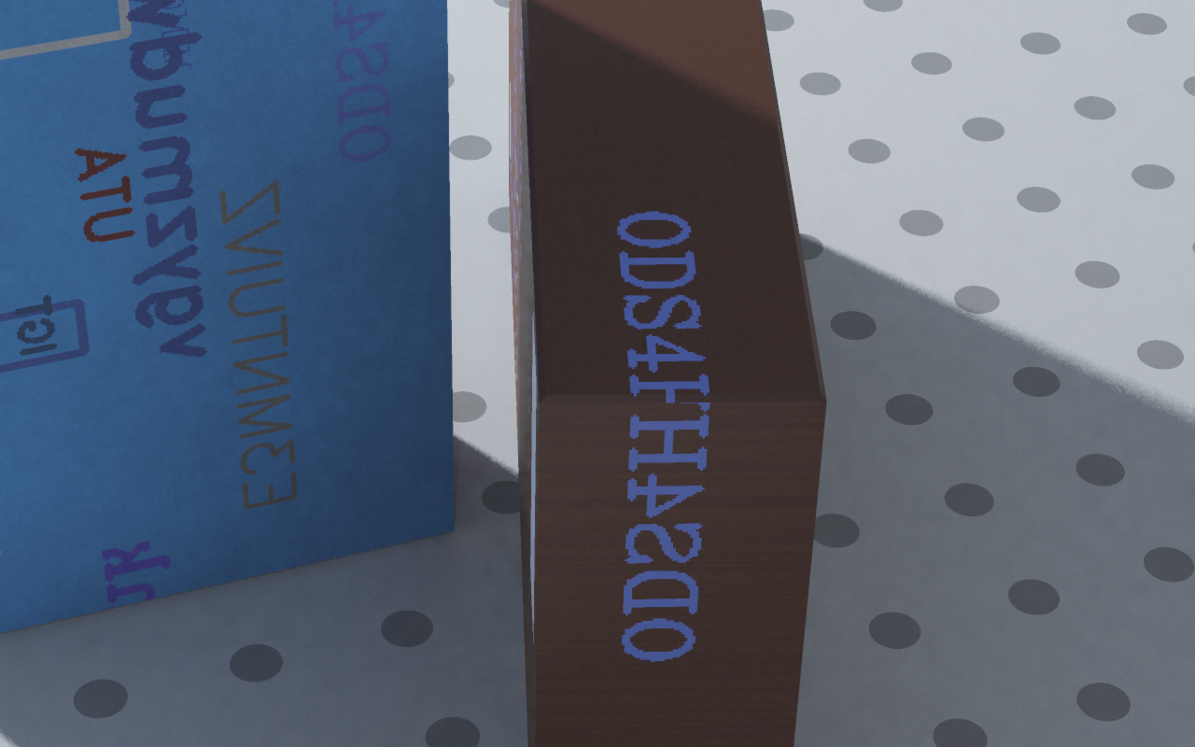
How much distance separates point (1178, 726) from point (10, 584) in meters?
0.185

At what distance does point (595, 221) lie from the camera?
385 mm

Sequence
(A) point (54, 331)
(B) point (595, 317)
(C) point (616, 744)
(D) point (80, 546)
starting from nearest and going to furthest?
(B) point (595, 317)
(C) point (616, 744)
(A) point (54, 331)
(D) point (80, 546)

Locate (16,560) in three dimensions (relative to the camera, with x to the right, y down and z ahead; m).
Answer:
(-0.091, 0.029, 0.449)

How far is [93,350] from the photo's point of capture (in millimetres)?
428

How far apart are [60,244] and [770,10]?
0.230 m

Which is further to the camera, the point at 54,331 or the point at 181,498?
the point at 181,498

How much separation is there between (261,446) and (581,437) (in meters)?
0.104

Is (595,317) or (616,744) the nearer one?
(595,317)

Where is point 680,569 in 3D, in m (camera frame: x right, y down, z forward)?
(0.011, 0.026, 0.376)

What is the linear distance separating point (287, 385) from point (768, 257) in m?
0.098

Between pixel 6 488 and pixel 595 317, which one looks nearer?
pixel 595 317

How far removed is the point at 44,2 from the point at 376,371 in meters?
0.089

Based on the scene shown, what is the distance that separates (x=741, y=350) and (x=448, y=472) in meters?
0.114

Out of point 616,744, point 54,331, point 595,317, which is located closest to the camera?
point 595,317

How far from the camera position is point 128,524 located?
1.483 feet

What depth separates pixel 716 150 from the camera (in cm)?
39.8

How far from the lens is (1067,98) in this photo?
0.582m

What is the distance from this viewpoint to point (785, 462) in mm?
365

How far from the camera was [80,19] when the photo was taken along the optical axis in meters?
0.392

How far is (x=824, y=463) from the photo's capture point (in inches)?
19.45

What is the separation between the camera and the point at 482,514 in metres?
0.482

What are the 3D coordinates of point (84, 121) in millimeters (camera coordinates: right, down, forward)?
(-72, -35, 403)
